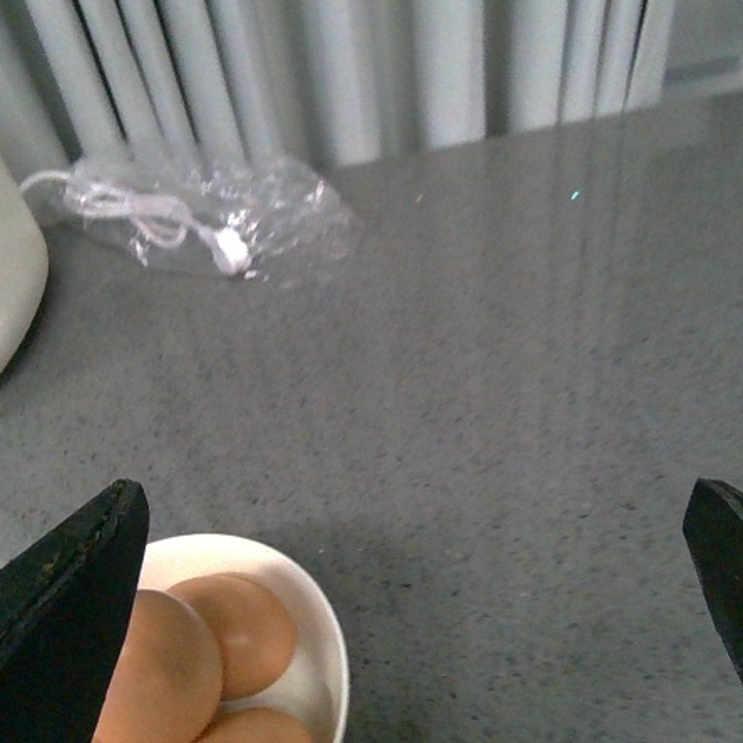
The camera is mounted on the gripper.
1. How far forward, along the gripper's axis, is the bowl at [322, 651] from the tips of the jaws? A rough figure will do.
3 in
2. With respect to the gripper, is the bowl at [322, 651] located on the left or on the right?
Left
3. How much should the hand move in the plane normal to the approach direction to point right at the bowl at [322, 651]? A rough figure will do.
1 in left; 5 in down
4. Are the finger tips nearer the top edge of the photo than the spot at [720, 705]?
Yes
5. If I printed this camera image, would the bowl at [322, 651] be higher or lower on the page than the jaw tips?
Lower
